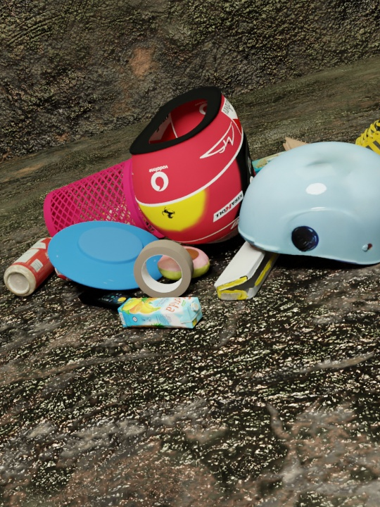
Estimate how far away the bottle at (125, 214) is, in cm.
147.7
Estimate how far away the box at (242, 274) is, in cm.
104.4
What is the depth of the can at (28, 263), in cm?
130.6
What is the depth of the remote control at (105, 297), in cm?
108.1
